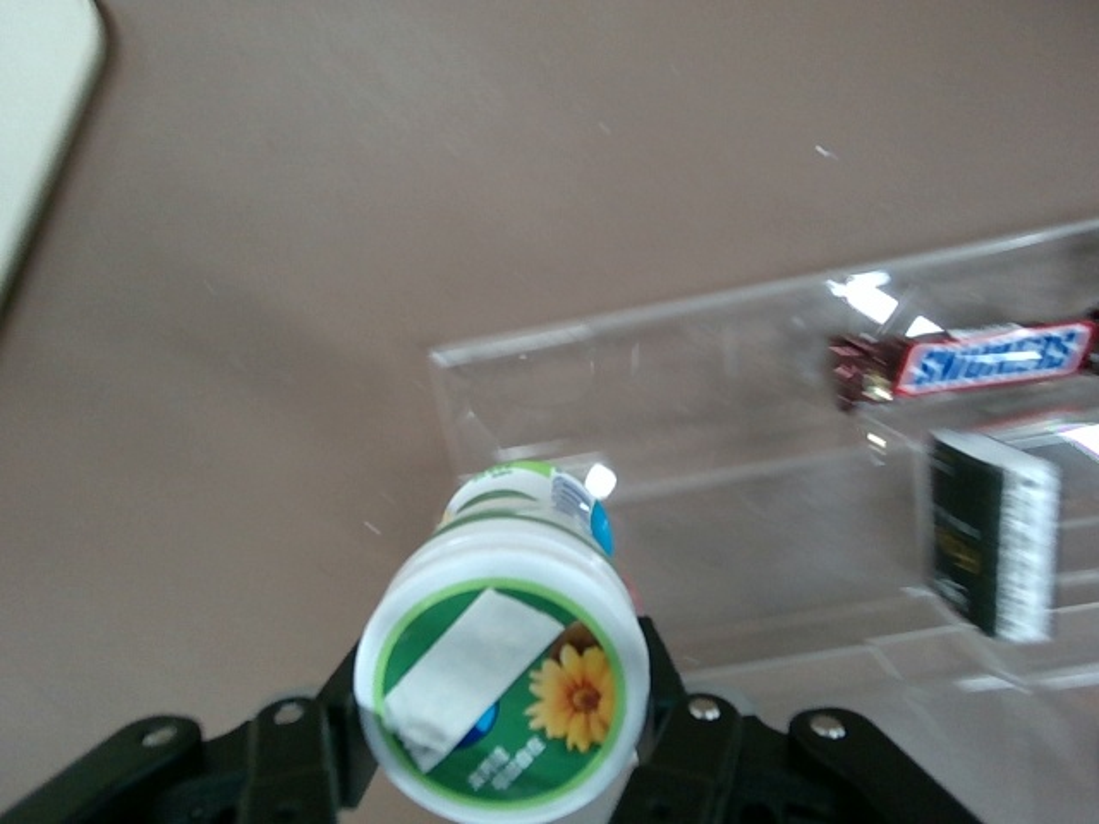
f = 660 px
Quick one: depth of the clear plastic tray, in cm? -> 40
